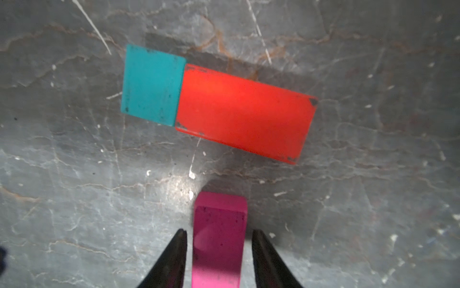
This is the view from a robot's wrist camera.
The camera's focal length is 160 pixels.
> How far in the gripper's pointing direction does the teal block at pixel (152, 84) lie beyond the fingertips (mm)? Roughly is fine. Leave out the unit.
15
> does the tool need to go right to center on the teal block at pixel (152, 84)
no
> Fingertips to the red block at pixel (245, 112), what's the distance (mm)? Roughly is fine. Leave out the unit.
69
> What translation, sideways and vertical only, points the jaws at the magenta block at pixel (220, 212) (mm)? Roughly is fine. Leave out the unit. Use signs: + is right and down.
[-1, -20]
